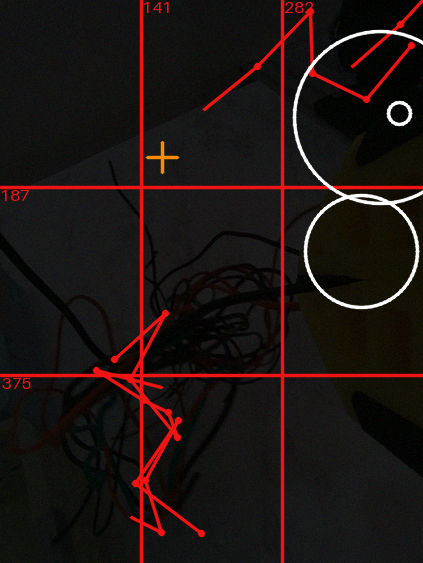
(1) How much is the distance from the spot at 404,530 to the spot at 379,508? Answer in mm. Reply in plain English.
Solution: The real-world distance between the spot at 404,530 and the spot at 379,508 is approximately 15 mm.
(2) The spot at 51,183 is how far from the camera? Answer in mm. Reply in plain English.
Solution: In this image, the depth of the spot at 51,183 is roughly 542 mm.
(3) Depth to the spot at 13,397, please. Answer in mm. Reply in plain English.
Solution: The distance between the lens and the spot at 13,397 is 231 mm.
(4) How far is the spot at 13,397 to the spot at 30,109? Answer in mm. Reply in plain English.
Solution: Measured in 3D, the distance from the spot at 13,397 to the spot at 30,109 is 495 mm.
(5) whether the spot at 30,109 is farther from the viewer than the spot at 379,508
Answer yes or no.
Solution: yes
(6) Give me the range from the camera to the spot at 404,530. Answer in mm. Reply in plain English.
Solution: The camera is separated from the spot at 404,530 by 200 mm.
